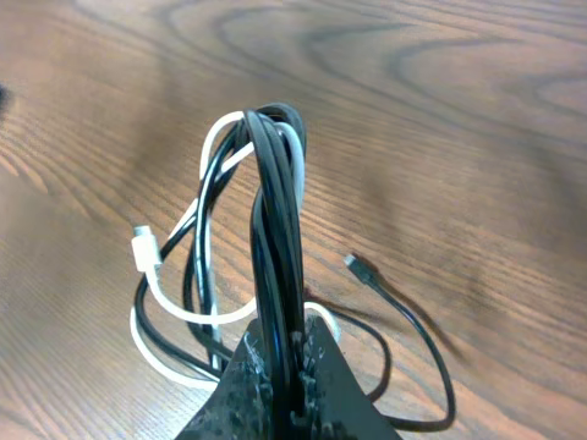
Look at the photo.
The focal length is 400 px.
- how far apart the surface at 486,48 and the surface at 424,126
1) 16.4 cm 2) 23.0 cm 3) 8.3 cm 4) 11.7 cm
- 3
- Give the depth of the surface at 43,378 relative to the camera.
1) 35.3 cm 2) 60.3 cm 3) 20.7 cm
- 1
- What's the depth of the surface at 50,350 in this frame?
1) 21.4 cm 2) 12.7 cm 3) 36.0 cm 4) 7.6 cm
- 3
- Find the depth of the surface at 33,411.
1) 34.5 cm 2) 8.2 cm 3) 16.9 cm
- 1
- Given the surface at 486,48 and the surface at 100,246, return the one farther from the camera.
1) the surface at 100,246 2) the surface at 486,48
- 1
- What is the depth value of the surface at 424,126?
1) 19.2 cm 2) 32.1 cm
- 2
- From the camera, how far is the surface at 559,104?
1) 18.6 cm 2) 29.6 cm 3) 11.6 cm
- 2
